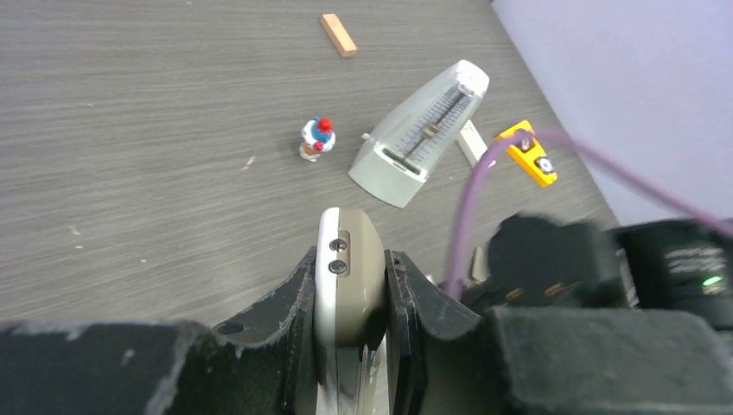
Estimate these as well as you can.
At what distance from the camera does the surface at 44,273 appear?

~33.1 cm

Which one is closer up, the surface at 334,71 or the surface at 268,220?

The surface at 268,220

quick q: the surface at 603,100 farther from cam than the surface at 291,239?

Yep

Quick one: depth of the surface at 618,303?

~21.4 cm

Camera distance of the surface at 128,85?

~43.0 cm

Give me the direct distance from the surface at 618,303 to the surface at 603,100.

~69.6 cm

